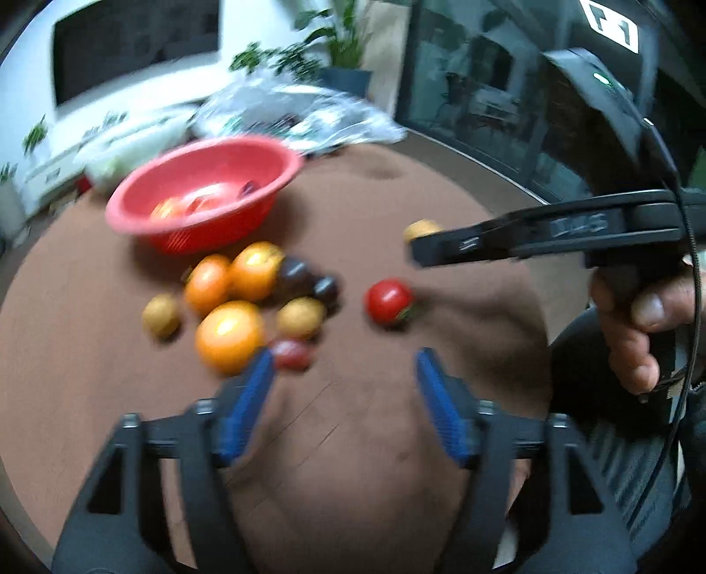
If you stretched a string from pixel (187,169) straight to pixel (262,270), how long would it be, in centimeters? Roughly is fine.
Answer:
Roughly 22 centimeters in a straight line.
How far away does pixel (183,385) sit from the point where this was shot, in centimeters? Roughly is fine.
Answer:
Pixel (183,385) sits about 14 centimeters away.
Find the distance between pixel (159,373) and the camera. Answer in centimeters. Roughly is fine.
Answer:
Close to 14 centimeters.
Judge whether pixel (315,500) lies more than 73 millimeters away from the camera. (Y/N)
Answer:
Y
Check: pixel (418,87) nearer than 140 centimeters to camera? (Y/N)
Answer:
N
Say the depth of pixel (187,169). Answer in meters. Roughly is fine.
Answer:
Its depth is about 0.27 meters.
